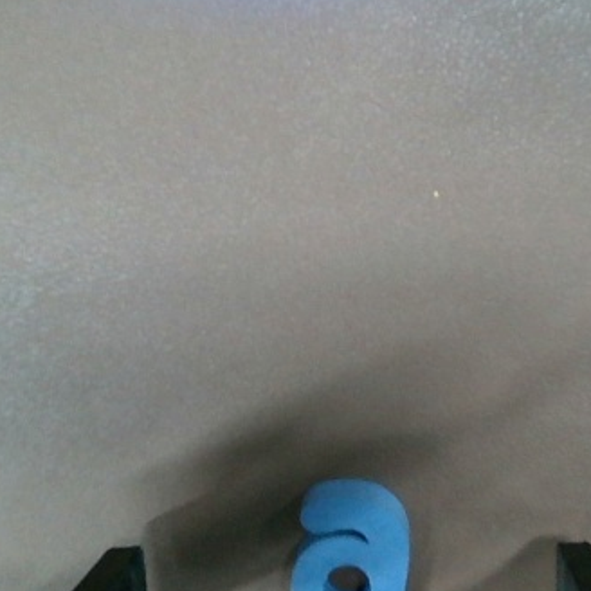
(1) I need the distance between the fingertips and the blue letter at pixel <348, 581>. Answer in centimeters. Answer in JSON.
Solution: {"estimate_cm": 1.4}
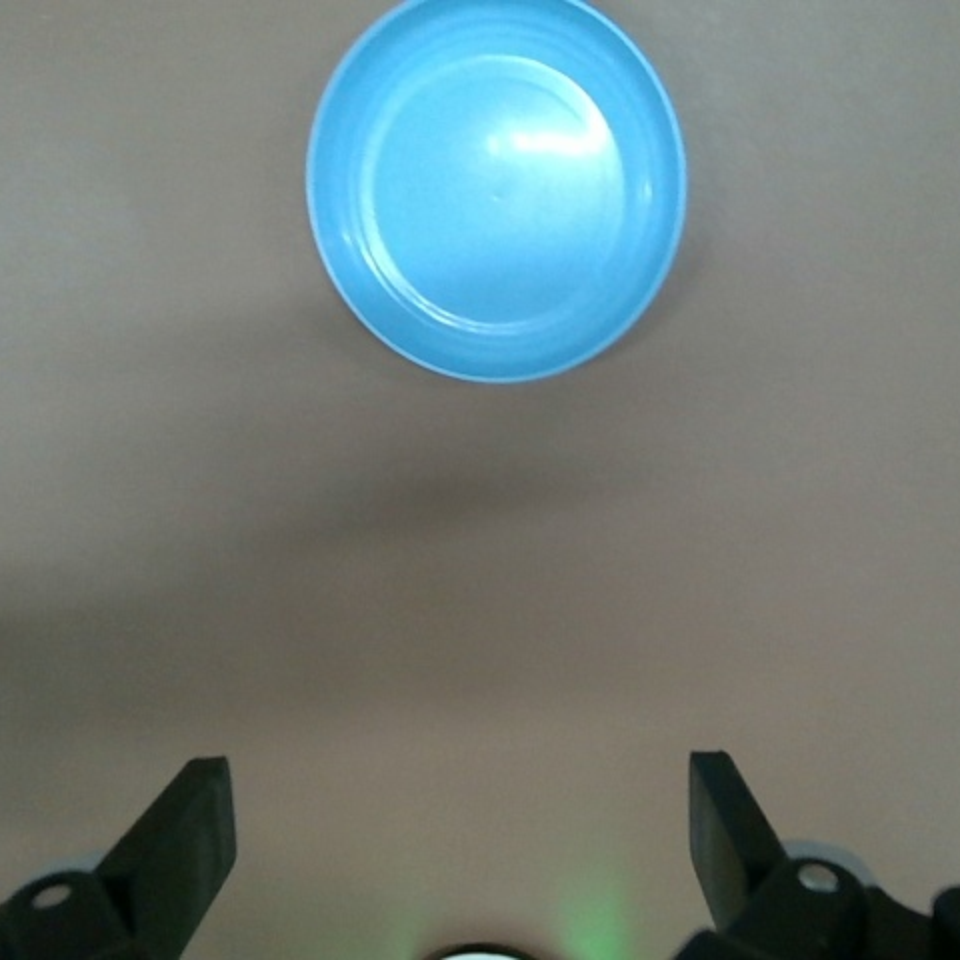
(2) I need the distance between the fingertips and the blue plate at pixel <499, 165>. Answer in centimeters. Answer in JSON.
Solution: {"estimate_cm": 33.9}
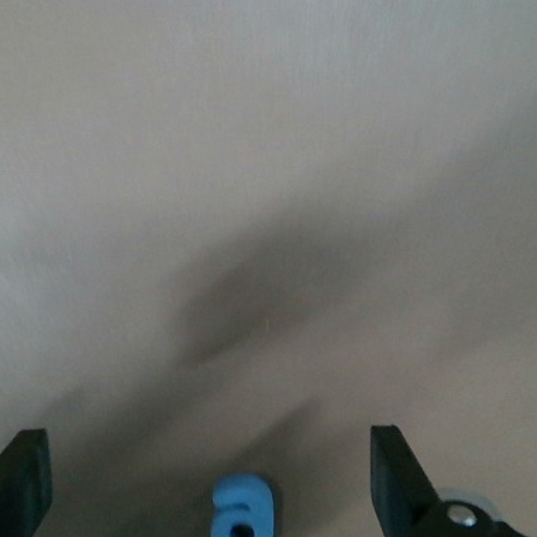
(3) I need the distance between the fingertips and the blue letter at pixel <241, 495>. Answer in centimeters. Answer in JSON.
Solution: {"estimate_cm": 5.3}
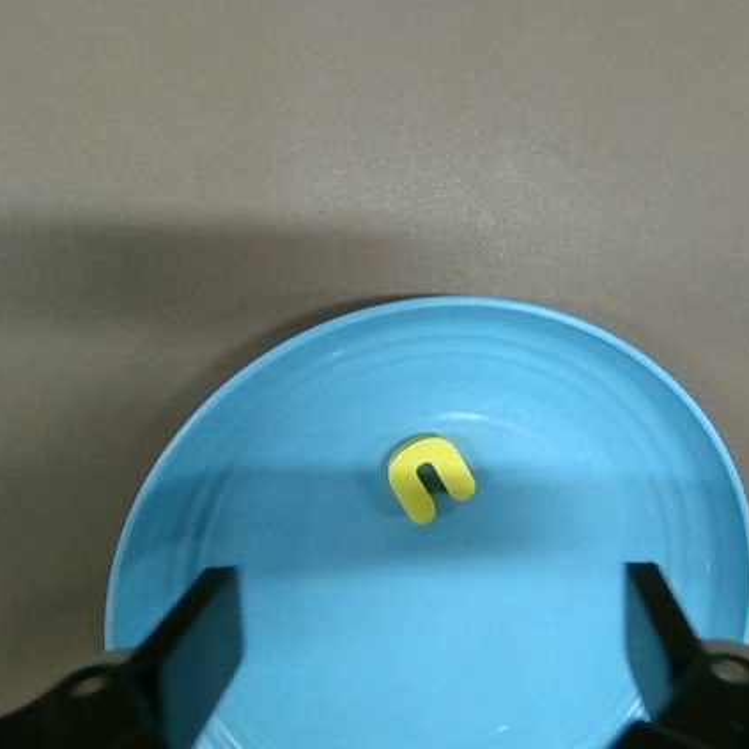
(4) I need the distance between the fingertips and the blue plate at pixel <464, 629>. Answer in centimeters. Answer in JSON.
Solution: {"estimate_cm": 7.6}
